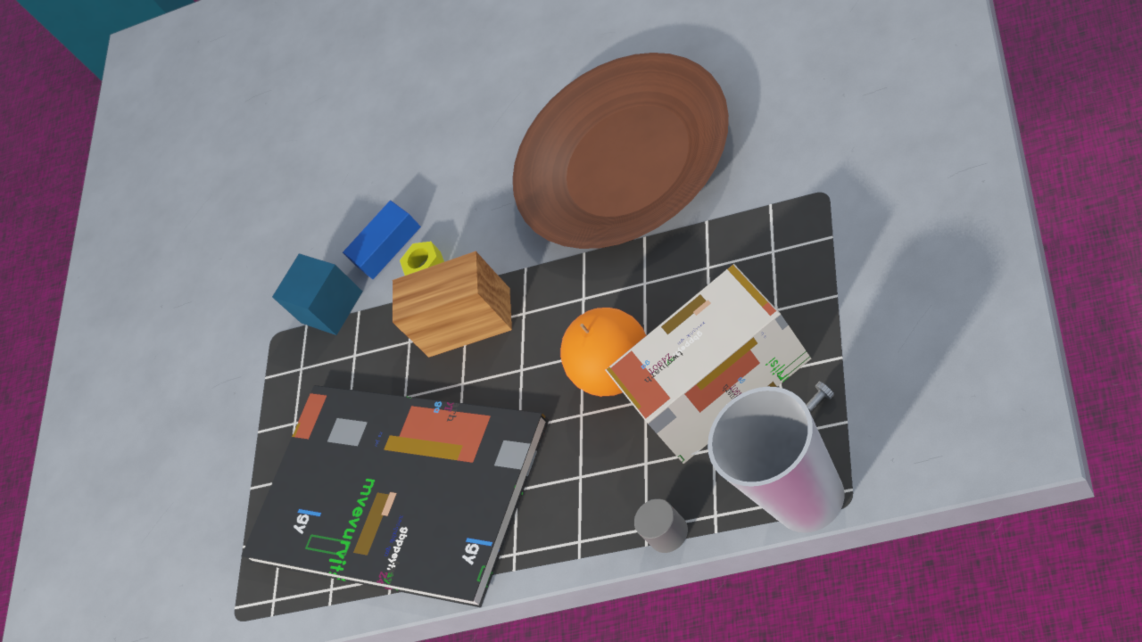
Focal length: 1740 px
1. If you measured straight from the cylinder near (660, 525) to the box near (707, 360) with a ruler, what would you get? Reply in plain English.
Somewhere around 0.12 meters.
2. Depth reading at the book near (398, 492)? Reply in plain English.
Approximately 1.35 meters.
3. Where along the depth axis is the cylinder near (660, 525), counting from the camera? Reply in plain English.
The cylinder near (660, 525) sits about 1.22 meters away.
4. Estimate the camera's range to the block near (451, 304). Reply in plain English.
1.37 meters.
5. How much more distant from the viewpoint is point (443, 89) than point (925, 209)? Reply in plain English.
Looks like 0.30 meters.
